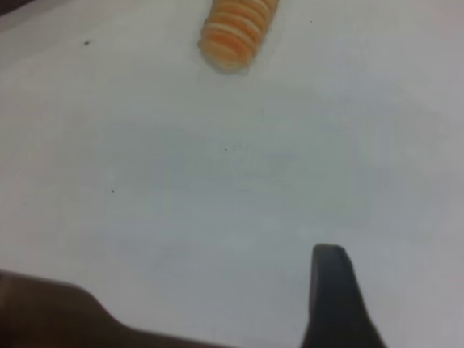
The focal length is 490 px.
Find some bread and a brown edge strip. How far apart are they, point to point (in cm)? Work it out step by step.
Bread: pixel (242, 12), depth ≈ 49.4 cm
Brown edge strip: pixel (32, 316), depth ≈ 40.4 cm
Gap in the image plane ≈ 32.5 cm
Depth gap = 49.4 − 40.4 = 9.0 cm
Total distance = √(gap in the image plane² + depth gap²) = √(32.5² + 9.0²) = 33.7 cm
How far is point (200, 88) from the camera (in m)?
0.50
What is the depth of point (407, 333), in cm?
40.5
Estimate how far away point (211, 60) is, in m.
0.52
